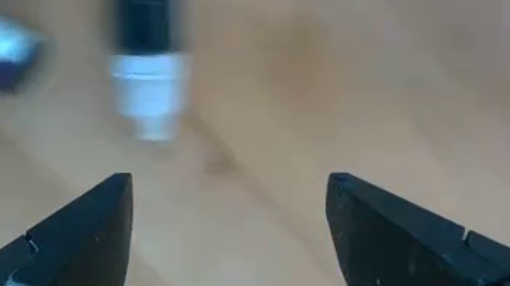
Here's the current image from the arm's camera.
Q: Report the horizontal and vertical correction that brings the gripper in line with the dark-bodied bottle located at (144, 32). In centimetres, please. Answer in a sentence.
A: To face the dark-bodied bottle located at (144, 32) head-on, the hand should translate 2.3 cm to the left and 3.4 cm up.
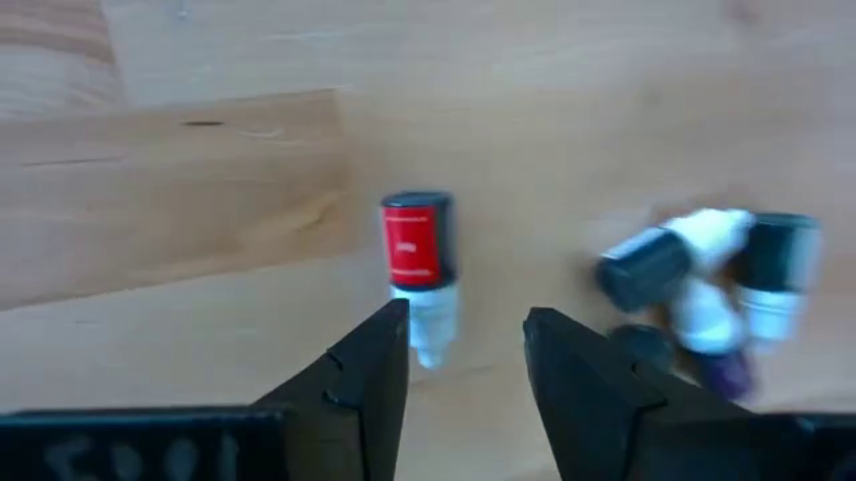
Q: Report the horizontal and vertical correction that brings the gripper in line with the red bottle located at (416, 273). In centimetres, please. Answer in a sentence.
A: To face the red bottle located at (416, 273) head-on, the hand should translate 1.4 cm to the left and 0.9 cm up.
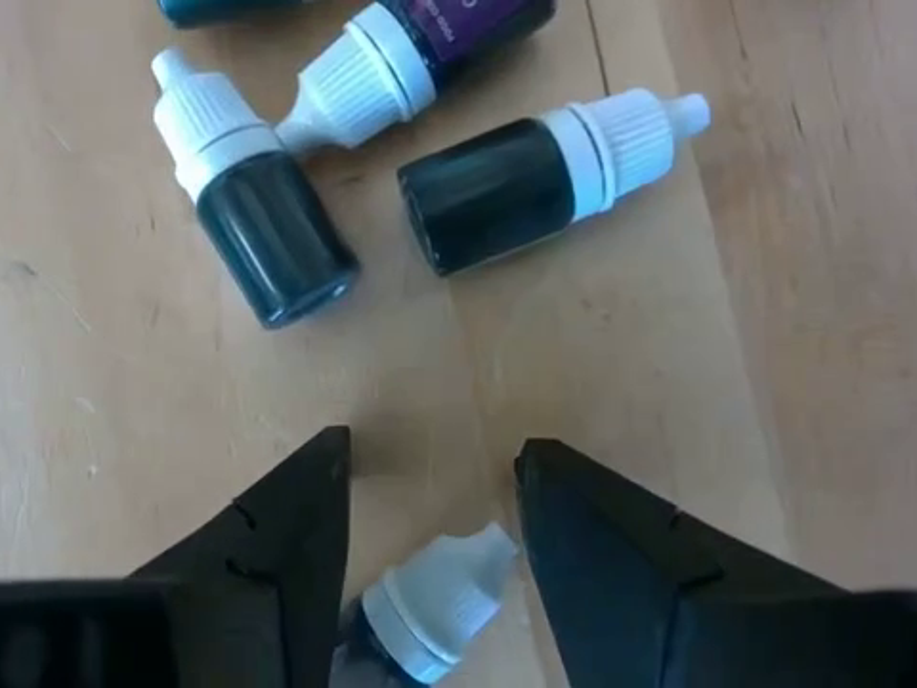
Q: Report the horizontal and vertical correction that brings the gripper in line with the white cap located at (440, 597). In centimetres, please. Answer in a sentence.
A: To face the white cap located at (440, 597) head-on, the hand should translate 0.1 cm to the left and 1.7 cm down.
